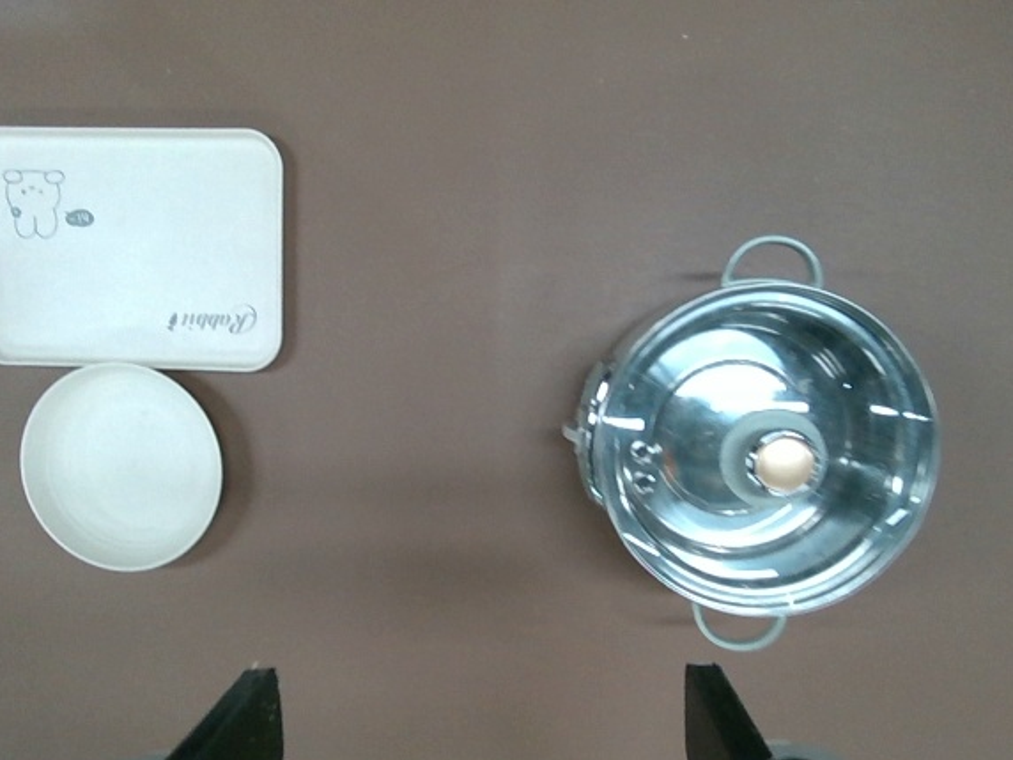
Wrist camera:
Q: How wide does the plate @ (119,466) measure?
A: roughly 19.5 centimetres
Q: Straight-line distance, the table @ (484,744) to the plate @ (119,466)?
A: roughly 44.6 centimetres
